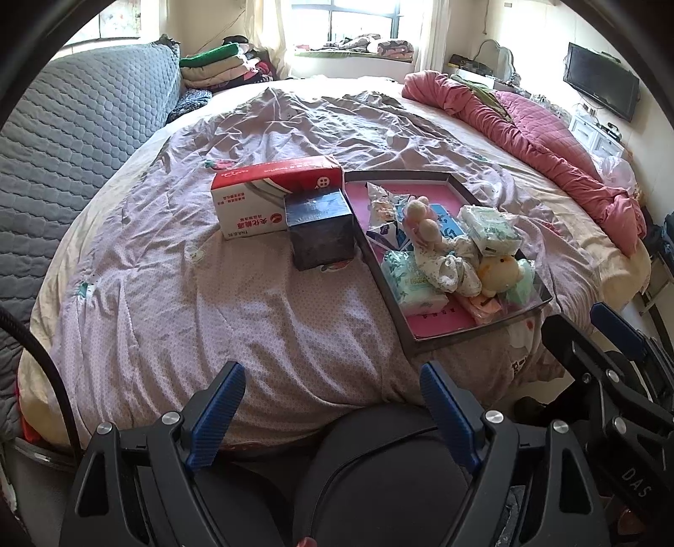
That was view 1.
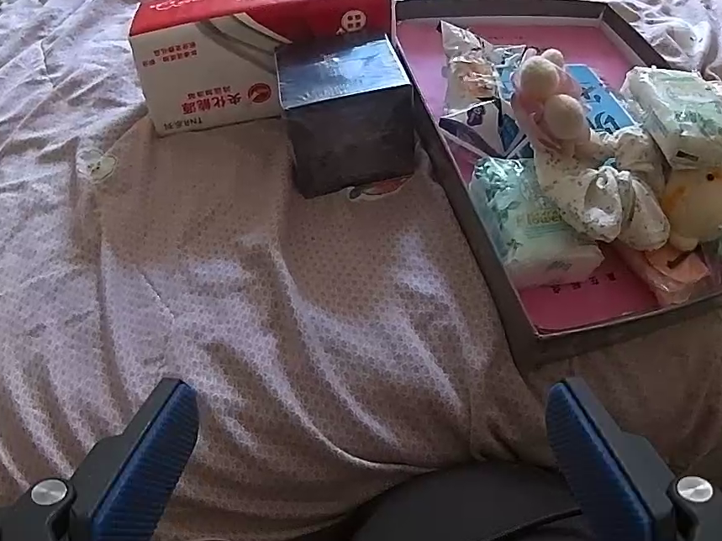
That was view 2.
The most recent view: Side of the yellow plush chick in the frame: right.
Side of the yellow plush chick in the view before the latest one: right.
